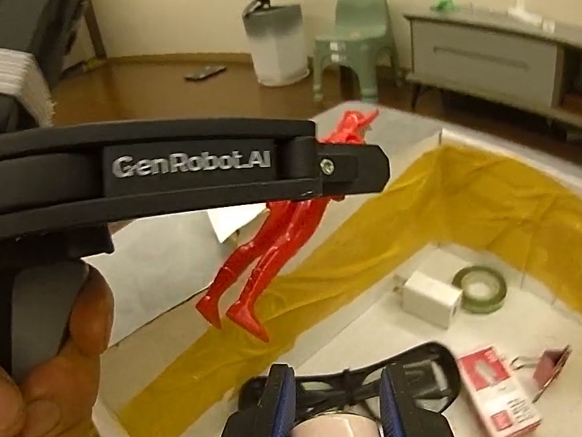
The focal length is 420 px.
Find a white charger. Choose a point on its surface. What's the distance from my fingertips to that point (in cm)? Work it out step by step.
Where the fingertips would meet: at (335, 384), depth ≈ 12.9 cm
White charger: at (431, 298), depth ≈ 29.8 cm
Forward = object depth − fingertip depth = 29.8 − 12.9 = 16.9 cm
Right of the fingertips ≈ 7.1 cm
Down from the fingertips ≈ -1.5 cm
Distance = √(forward² + right² + down²) = √(16.9² + 7.1² + (-1.5)²) = 18.4 cm
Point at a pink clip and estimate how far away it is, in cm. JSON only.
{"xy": [554, 366], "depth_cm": 24.6}
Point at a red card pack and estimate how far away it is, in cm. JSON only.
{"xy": [500, 396], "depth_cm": 23.8}
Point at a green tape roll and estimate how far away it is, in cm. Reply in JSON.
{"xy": [483, 288], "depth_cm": 32.1}
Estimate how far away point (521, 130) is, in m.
1.487
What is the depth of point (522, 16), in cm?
128.2
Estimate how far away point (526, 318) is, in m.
0.298
